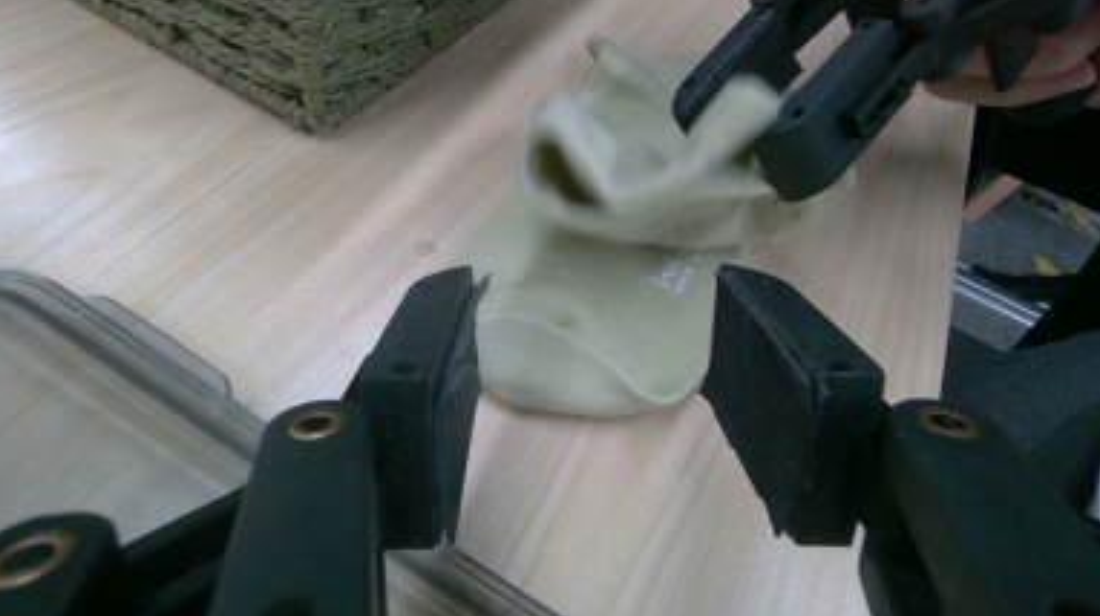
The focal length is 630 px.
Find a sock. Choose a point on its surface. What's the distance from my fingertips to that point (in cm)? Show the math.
Where the fingertips would meet: pixel (590, 317), depth ≈ 11.4 cm
Sock: pixel (640, 202), depth ≈ 15.3 cm
Forward = object depth − fingertip depth = 15.3 − 11.4 = 3.9 cm
Right of the fingertips ≈ 1.6 cm
Down from the fingertips ≈ -2.5 cm
Distance = √(forward² + right² + down²) = √(3.9² + 1.6² + (-2.5)²) = 4.9 cm
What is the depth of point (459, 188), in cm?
19.6
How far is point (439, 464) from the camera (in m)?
0.072
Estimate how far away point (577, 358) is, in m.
0.157
